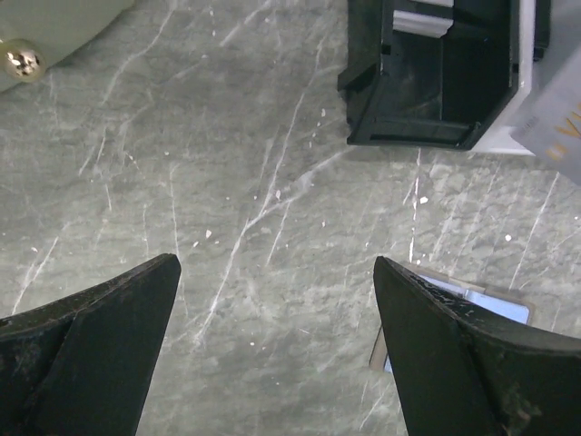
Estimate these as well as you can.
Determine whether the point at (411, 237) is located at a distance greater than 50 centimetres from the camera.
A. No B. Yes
A
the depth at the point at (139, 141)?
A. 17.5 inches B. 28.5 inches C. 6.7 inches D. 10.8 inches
D
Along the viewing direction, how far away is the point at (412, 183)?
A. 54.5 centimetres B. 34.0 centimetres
B
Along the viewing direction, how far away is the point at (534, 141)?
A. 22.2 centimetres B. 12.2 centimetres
A
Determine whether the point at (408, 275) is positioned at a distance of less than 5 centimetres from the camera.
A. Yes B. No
B
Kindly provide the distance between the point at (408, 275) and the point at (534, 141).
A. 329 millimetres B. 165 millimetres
B
